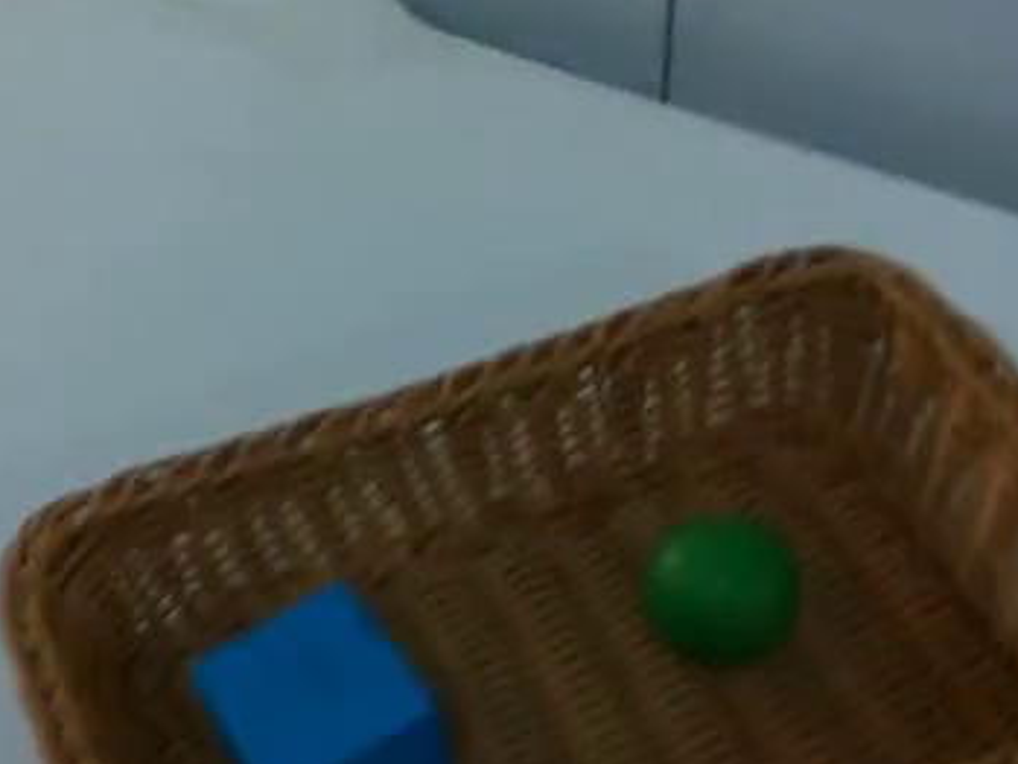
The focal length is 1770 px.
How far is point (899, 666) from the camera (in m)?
0.519
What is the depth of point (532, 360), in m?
0.533
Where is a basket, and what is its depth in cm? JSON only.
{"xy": [1004, 637], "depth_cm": 52.0}
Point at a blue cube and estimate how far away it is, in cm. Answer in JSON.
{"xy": [322, 710], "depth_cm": 46.4}
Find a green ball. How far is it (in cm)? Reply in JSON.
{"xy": [724, 570], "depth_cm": 49.8}
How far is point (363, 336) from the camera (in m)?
0.626
